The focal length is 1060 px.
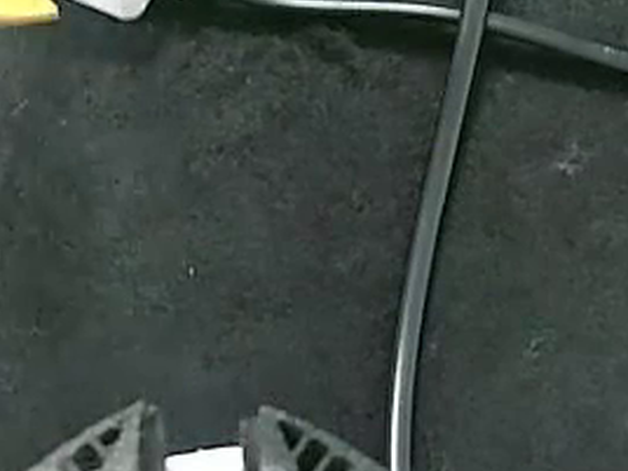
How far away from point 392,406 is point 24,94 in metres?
0.10

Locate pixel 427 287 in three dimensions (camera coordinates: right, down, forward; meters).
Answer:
(0.023, 0.010, 0.214)

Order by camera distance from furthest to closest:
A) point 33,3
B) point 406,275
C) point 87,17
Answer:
point 87,17
point 406,275
point 33,3

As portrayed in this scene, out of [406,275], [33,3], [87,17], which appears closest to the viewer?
[33,3]

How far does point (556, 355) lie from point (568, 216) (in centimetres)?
2.9

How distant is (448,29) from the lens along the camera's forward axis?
0.756 ft

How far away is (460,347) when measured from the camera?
0.689 feet

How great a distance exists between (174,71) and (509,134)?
0.07 meters

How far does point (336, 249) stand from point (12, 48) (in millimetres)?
86

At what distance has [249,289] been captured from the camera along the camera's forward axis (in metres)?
0.22

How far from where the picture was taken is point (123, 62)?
23.3 cm

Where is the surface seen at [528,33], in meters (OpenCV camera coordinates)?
(0.045, -0.042, 0.227)

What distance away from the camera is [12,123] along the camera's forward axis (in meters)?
0.23

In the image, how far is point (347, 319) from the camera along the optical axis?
0.21 metres

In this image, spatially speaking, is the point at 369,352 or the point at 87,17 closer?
the point at 369,352

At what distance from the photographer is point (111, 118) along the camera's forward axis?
230 mm

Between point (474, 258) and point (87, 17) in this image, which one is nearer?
point (474, 258)

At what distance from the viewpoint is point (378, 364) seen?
0.690 feet

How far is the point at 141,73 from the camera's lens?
0.762 ft

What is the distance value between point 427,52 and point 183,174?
58 mm

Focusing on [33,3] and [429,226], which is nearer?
[33,3]

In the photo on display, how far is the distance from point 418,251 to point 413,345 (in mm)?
19

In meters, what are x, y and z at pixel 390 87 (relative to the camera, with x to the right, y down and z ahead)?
(0.016, -0.031, 0.227)
